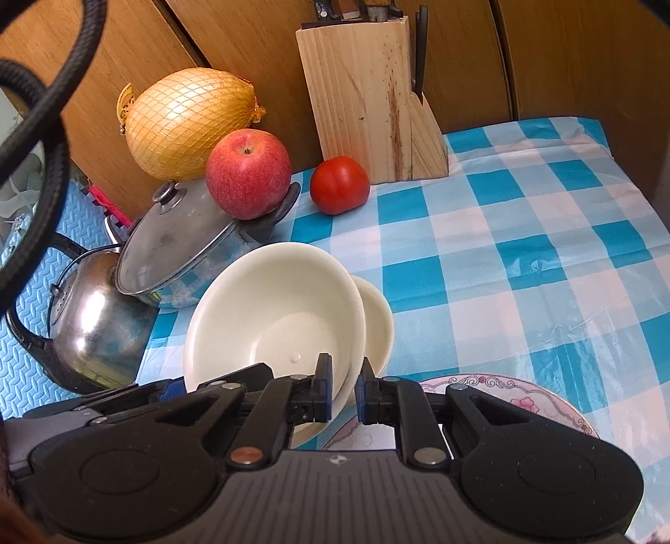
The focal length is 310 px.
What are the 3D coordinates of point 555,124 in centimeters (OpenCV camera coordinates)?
(32.0, -24.5, 32.7)

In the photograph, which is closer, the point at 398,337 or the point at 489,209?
the point at 398,337

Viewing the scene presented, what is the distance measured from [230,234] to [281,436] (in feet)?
0.922

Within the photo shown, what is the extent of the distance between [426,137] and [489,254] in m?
0.154

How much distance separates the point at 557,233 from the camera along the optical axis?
0.813ft

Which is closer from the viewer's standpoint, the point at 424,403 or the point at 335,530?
the point at 335,530

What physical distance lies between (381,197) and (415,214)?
5.7 cm

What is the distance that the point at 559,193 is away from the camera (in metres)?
0.271

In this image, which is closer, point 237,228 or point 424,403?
point 424,403

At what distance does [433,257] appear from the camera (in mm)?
290

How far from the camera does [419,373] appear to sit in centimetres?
23.1

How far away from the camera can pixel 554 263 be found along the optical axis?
0.233 metres

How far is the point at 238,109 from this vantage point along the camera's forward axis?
0.306 meters

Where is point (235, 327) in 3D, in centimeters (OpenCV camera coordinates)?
(-6.3, 2.2, 18.6)

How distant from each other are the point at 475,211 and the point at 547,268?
103 mm

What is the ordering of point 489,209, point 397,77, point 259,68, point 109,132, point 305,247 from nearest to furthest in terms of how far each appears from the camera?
1. point 305,247
2. point 397,77
3. point 489,209
4. point 259,68
5. point 109,132

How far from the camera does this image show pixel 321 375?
11.2 centimetres

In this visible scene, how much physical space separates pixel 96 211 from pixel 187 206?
1.729 ft

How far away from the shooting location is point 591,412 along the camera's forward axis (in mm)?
156

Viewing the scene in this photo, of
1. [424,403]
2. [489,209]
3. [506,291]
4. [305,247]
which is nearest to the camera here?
[424,403]

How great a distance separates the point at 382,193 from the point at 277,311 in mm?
246

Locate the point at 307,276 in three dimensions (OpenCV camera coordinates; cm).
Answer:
(-1.7, -0.8, 17.1)

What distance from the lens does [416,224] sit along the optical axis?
32.3cm
